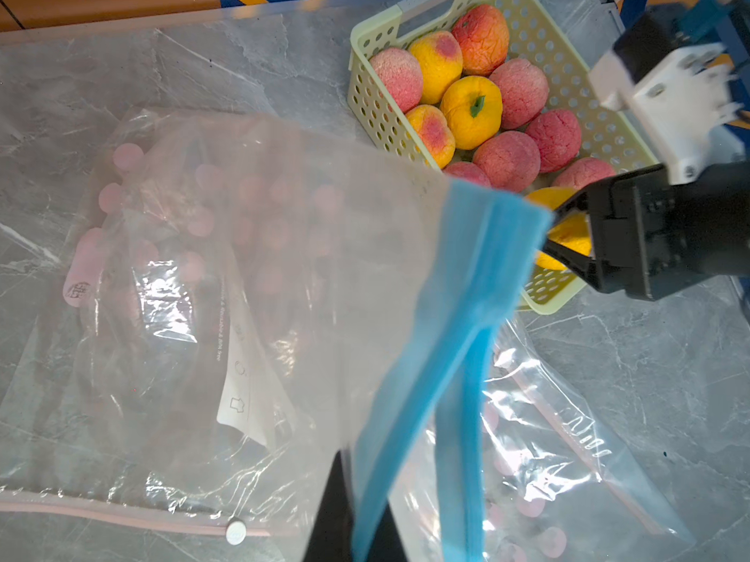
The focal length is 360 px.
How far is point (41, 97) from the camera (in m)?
0.342
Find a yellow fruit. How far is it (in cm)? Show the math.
Pixel: (472, 101)
Edge pixels: (461, 79), (486, 139)
Size in the image = sqrt((486 - 461)^2 + (139 - 79)^2) = 65 px
Physical size: about 6.4 cm
Distance = focal length * physical size / size in the image = 360 * 6.4 / 65 = 35.4 cm
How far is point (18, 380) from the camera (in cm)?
29.5
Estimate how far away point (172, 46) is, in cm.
37.8
